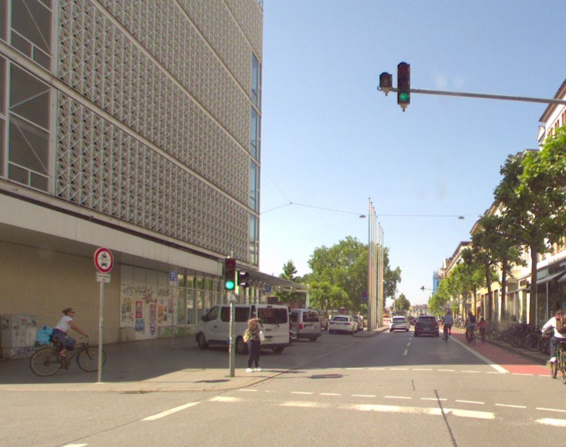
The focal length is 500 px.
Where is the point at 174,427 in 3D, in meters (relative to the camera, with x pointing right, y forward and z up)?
(-1.47, 7.29, -2.85)

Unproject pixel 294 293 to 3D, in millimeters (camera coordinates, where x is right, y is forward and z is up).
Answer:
(1550, 55242, -7538)

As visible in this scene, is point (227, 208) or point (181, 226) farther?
point (227, 208)

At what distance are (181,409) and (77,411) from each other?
1733 millimetres

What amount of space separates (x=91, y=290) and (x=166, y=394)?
45.4 feet

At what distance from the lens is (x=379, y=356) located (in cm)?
1838

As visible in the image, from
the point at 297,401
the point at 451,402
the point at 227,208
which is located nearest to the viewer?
the point at 451,402

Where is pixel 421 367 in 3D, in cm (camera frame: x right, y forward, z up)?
(394, 1355, -404)

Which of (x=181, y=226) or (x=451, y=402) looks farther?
(x=181, y=226)

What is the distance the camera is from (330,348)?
23761 mm

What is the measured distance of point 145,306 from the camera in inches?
1083

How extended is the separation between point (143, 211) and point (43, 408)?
55.7 ft

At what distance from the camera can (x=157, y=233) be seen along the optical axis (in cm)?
2705

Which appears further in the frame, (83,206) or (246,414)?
(83,206)

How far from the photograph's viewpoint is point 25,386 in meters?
12.7

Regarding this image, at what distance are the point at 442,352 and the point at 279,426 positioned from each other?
14034 millimetres

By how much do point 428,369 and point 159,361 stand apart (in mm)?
9213

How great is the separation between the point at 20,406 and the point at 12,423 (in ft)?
5.61

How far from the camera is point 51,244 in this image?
71.2 feet

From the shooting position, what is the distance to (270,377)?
1315 centimetres

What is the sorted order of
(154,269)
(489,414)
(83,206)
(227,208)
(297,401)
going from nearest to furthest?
(489,414) → (297,401) → (83,206) → (154,269) → (227,208)

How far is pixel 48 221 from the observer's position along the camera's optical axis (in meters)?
17.4

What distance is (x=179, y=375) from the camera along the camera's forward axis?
1396cm
